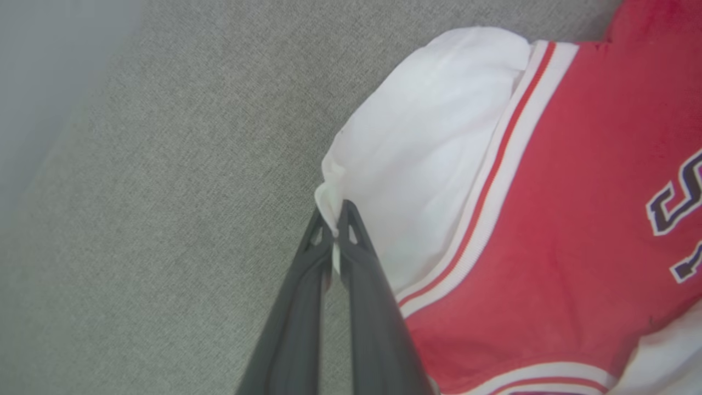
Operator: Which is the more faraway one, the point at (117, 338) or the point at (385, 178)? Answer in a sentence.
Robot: Given the point at (117, 338) and the point at (385, 178), the farther one from the lens is the point at (117, 338).
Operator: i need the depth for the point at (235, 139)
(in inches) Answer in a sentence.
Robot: The point at (235, 139) has a depth from the camera of 6.2 inches.
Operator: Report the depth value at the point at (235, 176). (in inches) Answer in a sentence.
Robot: From the look of it, the point at (235, 176) is 6.3 inches from the camera.
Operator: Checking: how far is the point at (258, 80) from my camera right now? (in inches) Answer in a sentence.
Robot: From the lens, the point at (258, 80) is about 6.2 inches away.
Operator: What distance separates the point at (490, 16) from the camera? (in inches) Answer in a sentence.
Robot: From the viewpoint of this photo, the point at (490, 16) is 5.5 inches away.
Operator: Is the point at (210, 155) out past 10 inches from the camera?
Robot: No
